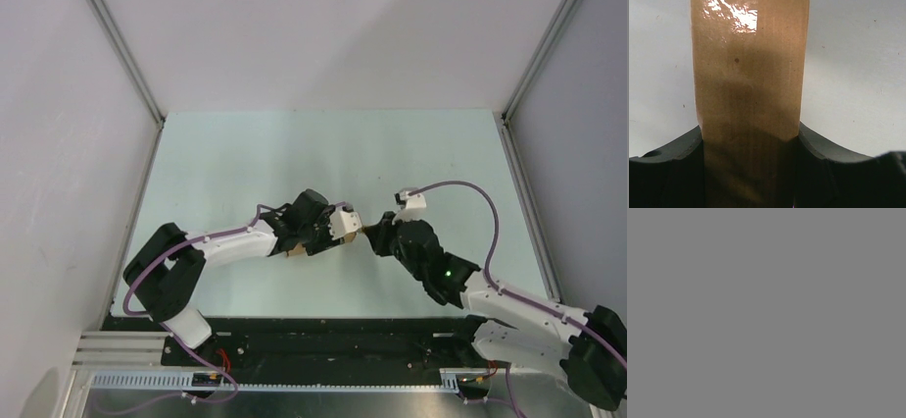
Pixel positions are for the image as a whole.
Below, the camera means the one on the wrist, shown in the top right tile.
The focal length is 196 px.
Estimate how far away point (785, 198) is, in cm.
10.8
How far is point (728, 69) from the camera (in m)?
0.093
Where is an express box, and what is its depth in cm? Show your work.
Position in the image: (750, 78)
Edges: (695, 95), (801, 95)
Size in pixels = 801 − 695 = 106 px
Real size ≈ 5.4 cm
Distance = focal length × real size / size in pixels = 196 × 5.4 / 106 = 10.0 cm
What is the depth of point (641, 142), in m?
0.247
